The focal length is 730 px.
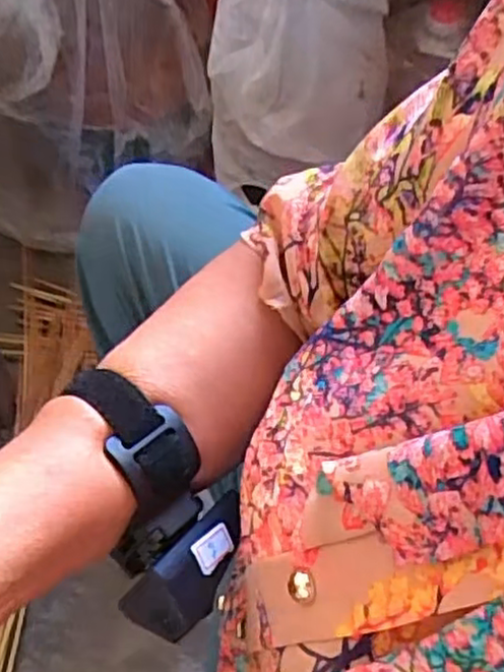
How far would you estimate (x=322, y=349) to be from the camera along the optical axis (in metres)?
0.287

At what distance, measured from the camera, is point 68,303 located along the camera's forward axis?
110.0cm

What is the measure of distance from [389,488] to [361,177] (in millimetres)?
140

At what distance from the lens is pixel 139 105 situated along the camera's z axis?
1.000 m

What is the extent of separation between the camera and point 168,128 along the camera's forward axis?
1023 mm

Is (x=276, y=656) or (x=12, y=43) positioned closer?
(x=276, y=656)

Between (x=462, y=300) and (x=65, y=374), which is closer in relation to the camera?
(x=462, y=300)

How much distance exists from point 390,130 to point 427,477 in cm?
15.6

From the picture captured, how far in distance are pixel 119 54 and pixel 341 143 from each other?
30.2 cm

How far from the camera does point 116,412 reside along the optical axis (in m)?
0.286

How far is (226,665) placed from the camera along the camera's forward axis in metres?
0.377

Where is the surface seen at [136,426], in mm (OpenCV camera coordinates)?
(-46, 37, 285)

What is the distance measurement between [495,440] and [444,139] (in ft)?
0.400

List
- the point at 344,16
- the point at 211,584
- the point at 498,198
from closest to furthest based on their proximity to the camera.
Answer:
the point at 498,198
the point at 211,584
the point at 344,16

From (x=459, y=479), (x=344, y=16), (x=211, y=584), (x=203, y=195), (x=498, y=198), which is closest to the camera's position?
(x=459, y=479)

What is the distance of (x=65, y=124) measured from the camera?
3.355 ft

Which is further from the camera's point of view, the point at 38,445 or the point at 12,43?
the point at 12,43

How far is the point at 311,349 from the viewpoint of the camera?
0.961ft

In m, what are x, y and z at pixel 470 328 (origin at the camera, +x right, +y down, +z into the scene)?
(0.067, -0.001, 0.222)

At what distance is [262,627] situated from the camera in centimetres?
26.9

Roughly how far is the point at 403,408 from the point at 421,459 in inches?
0.93

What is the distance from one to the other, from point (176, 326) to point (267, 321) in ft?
0.134

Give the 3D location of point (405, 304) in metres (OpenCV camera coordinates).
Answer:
(0.054, -0.010, 0.257)
